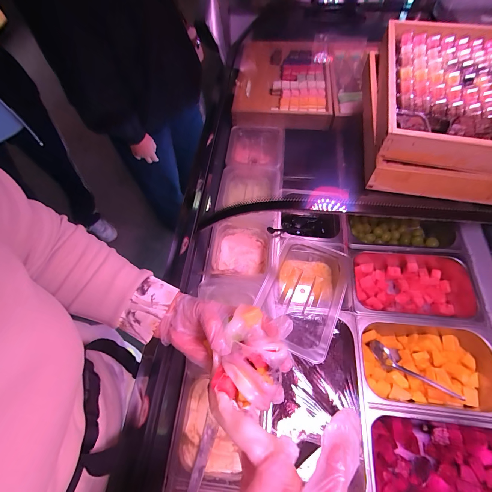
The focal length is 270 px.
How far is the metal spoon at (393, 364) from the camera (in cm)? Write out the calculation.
Opposite edges: (372, 339), (461, 400)
Actual size parallel to the image plane ≈ 21.8 cm
Size in the image = √((461 − 372)² + (400 − 339)²) = 108 px
Distance = focal length × actual size / size in the image = 270 × 21.8 / 108 = 54.5 cm
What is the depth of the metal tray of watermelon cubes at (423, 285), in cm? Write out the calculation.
Opposite edges: (354, 279), (473, 288)
Actual size parallel to the image plane ≈ 28.0 cm
Size in the image = √((473 − 354)² + (288 − 279)²) = 119 px
Distance = focal length × actual size / size in the image = 270 × 28.0 / 119 = 63.5 cm
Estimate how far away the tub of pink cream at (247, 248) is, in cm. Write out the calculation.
Opposite edges: (209, 244), (274, 244)
Actual size parallel to the image plane ≈ 16.5 cm
Size in the image = 274 − 209 = 65 px
Distance = focal length × actual size / size in the image = 270 × 16.5 / 65 = 68.5 cm
